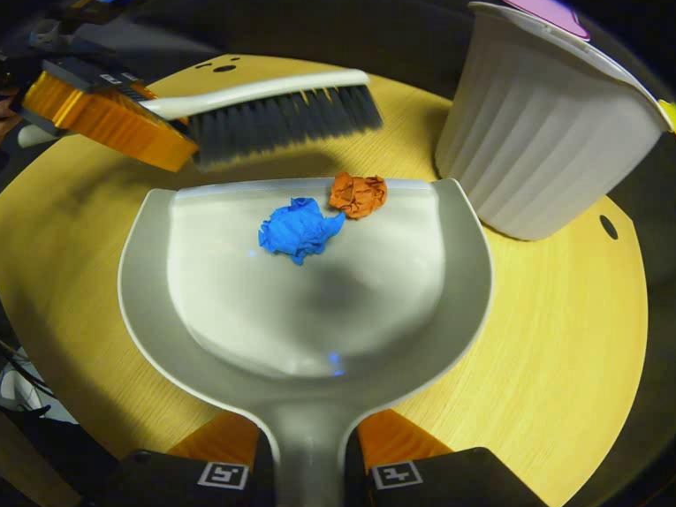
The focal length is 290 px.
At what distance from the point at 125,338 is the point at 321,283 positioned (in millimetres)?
192

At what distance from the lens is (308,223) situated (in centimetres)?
17.5

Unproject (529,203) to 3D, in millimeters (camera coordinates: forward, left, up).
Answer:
(223, -185, 57)

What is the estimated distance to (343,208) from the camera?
181 mm

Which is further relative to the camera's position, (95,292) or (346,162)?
(346,162)

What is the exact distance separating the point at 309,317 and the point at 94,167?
1.442 feet

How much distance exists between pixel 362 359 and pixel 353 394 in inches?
1.21

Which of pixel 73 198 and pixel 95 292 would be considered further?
pixel 73 198

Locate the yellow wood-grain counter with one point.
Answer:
[553, 361]

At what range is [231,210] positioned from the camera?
182 mm

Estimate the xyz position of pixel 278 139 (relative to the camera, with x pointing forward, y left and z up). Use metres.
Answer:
(0.164, 0.036, 0.083)

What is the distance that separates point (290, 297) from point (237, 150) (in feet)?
0.36

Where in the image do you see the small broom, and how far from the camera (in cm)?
(271, 109), 15.5 cm

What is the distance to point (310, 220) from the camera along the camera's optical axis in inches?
6.90

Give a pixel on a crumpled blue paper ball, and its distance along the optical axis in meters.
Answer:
[298, 229], 0.174 meters

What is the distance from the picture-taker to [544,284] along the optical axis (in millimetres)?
258

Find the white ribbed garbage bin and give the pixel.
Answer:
(536, 132)

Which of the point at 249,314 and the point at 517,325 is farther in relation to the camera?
the point at 517,325

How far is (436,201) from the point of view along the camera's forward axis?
194 millimetres

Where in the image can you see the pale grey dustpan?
[307, 299]

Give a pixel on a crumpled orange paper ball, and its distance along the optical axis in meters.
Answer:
[358,194], 0.181 meters

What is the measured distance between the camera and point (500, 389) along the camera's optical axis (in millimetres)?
197

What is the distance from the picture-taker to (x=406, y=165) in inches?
12.91
